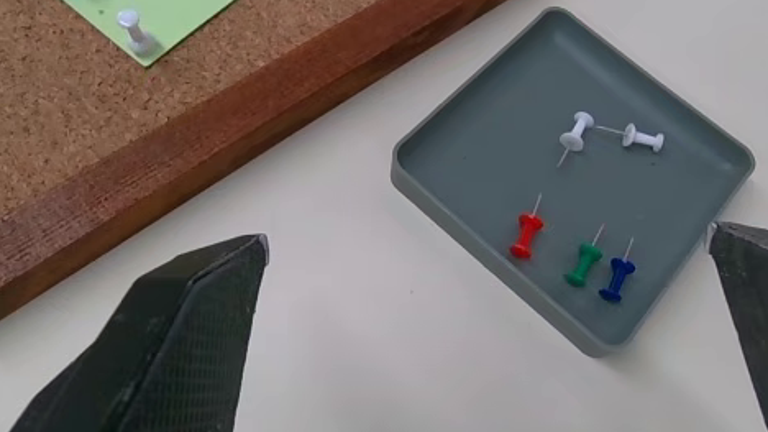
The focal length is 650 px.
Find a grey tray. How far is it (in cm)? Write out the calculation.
Location: (475, 166)
Endpoints: (470, 79), (681, 264)
Size in pixels = √((681 - 470)² + (264 - 79)²) = 281 px
Actual size ≈ 9.1 cm
Depth = focal length × actual size / size in pixels = 650 × 9.1 / 281 = 21.0 cm
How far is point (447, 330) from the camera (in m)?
0.192
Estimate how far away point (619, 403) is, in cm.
19.1
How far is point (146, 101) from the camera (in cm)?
19.4
